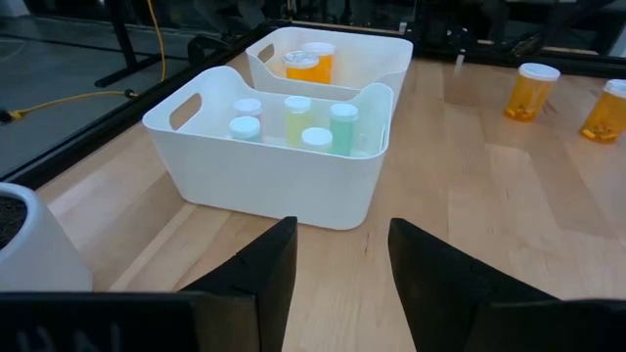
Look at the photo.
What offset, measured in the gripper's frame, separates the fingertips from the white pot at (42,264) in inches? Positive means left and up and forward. (+6.3, -1.9, +1.9)
